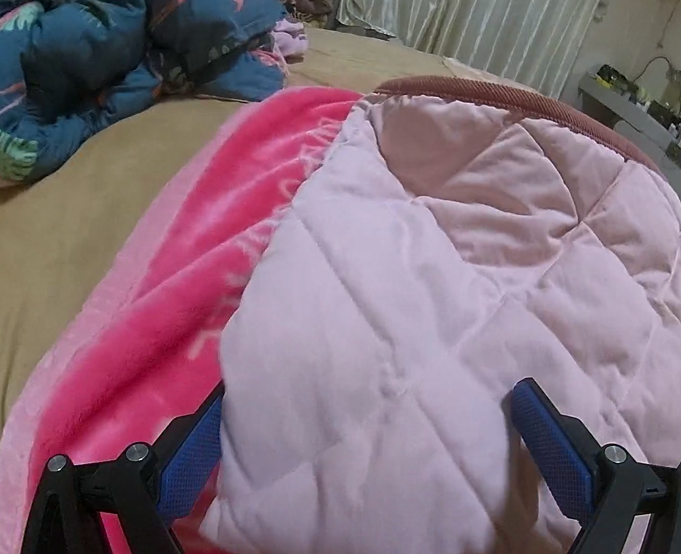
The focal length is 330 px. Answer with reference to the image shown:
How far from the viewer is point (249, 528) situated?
0.087m

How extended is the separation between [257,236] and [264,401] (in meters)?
0.143

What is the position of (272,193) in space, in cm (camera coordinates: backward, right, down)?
(-28.5, -6.2, -7.4)

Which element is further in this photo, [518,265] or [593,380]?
[518,265]

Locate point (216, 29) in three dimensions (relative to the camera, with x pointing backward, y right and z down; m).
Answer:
(-0.396, -0.211, -0.397)

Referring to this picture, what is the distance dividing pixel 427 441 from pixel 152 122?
0.531 meters

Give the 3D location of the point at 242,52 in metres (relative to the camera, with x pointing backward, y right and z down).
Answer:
(-0.484, -0.189, -0.407)

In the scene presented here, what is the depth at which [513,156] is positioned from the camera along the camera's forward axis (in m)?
0.166

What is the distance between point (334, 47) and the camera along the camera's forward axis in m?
0.900

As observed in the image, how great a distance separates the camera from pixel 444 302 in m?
0.132

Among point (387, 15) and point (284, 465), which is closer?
point (284, 465)

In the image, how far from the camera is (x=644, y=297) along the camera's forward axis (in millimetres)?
110

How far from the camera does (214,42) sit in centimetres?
41.6

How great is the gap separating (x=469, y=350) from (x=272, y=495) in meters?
0.091

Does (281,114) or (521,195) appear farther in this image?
(281,114)

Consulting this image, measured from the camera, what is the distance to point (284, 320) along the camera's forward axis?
126 millimetres

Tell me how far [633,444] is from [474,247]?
122 mm

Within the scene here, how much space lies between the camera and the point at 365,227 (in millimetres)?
158

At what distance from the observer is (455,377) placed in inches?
4.40

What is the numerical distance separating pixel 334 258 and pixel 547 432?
0.107 metres

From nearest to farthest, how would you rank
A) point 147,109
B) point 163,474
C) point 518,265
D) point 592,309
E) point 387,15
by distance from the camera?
point 163,474
point 592,309
point 518,265
point 147,109
point 387,15

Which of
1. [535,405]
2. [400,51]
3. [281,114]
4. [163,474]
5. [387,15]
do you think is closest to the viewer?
[163,474]

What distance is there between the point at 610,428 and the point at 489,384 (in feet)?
0.186
